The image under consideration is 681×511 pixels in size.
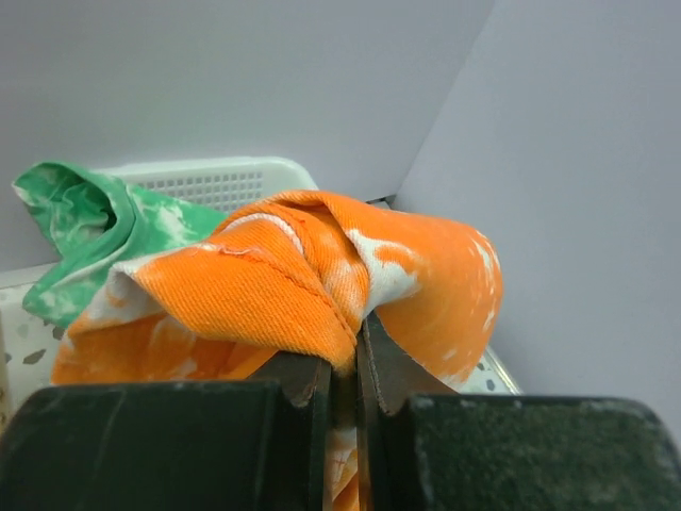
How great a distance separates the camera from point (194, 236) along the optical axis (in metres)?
0.431

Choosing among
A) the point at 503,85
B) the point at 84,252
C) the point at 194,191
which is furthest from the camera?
the point at 503,85

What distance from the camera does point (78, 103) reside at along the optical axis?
0.365 meters

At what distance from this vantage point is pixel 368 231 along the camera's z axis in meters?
0.124

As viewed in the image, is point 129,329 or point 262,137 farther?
point 262,137

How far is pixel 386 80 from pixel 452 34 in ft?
0.320

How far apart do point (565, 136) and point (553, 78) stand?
0.218 feet

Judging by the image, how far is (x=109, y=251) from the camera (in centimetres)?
34.2

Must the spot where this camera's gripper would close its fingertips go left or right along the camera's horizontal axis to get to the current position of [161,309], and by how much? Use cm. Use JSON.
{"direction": "left", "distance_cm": 4.8}

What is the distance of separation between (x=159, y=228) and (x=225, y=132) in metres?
0.133

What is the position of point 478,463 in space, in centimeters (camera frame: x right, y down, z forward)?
(0.9, 1.5, 3.0)

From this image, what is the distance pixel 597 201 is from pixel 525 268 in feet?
0.407

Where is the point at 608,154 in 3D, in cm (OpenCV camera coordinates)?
(27.2, -11.2, 43.4)

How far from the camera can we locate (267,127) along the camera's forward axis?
0.485m

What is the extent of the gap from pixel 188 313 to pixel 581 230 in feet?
1.599

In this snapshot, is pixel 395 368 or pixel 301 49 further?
pixel 301 49

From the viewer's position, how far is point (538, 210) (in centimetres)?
51.1

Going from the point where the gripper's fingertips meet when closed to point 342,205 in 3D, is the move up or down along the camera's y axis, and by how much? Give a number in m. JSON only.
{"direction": "up", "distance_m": 0.034}

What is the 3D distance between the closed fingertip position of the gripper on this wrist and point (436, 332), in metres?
0.046

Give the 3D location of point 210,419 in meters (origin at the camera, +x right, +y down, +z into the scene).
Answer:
(-0.011, 0.012, 0.032)

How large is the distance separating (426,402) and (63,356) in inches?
4.53

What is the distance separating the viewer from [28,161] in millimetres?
382

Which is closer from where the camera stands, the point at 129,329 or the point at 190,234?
the point at 129,329

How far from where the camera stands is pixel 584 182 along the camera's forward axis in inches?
18.10

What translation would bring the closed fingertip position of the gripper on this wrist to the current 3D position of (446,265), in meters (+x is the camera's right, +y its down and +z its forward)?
(0.038, -0.017, 0.009)

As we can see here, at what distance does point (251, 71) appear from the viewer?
42.2 centimetres

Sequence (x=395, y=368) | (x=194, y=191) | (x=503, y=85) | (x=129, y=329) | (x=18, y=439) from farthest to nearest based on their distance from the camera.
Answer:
(x=503, y=85) > (x=194, y=191) > (x=129, y=329) > (x=395, y=368) > (x=18, y=439)
